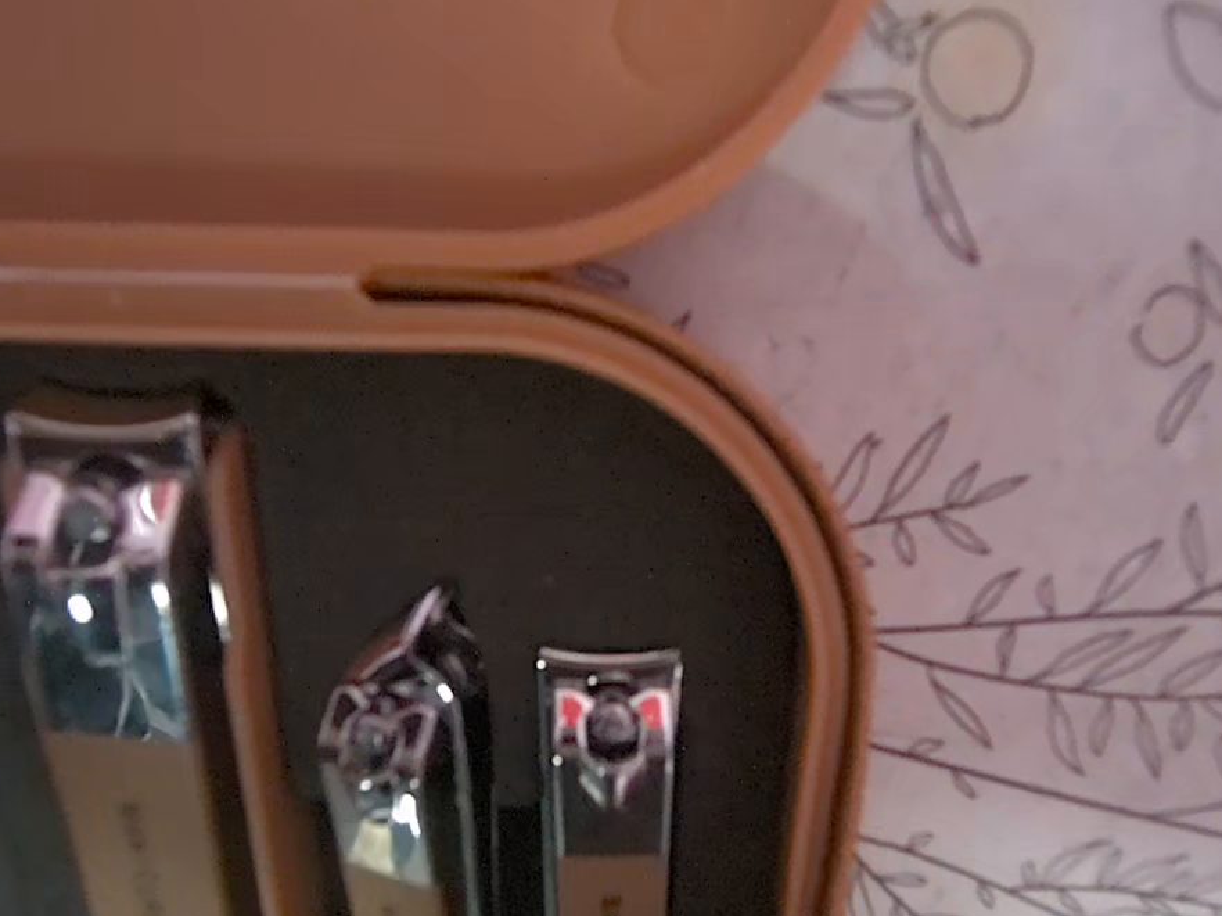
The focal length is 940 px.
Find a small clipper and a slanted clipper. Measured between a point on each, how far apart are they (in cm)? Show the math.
Small clipper: pixel (608, 837), depth ≈ 8.8 cm
Slanted clipper: pixel (410, 891), depth ≈ 8.7 cm
Offset in the image plane ≈ 1.9 cm
Depth offset = 8.8 - 8.7 = 0.1 cm
Straight-line distance = √(offset in the image plane² + depth offset²) = √(1.9² + 0.1²) = 1.9 cm
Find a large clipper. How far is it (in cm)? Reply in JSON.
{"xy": [142, 778], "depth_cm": 8.1}
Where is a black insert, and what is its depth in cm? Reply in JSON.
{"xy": [441, 460], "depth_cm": 7.9}
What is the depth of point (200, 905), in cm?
8.7
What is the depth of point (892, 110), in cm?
7.6
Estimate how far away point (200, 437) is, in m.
0.07
